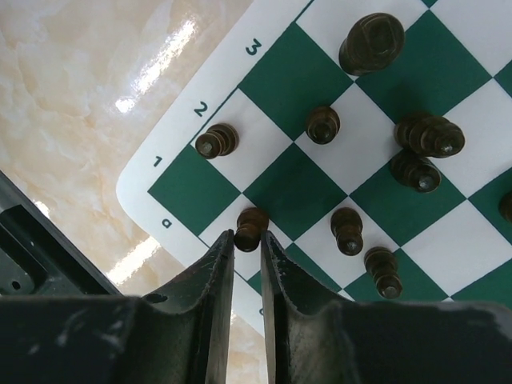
Input: Versus the small dark pawn seen at x=381, y=264, is the green-white checked board seen at x=274, y=70 further right or further left in the image? Return JSON.
Output: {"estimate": "left"}
Input: With the small dark pawn seen at x=381, y=264 as the reference, is the green-white checked board seen at x=274, y=70 down or up on screen? Return JSON.
Output: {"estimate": "up"}
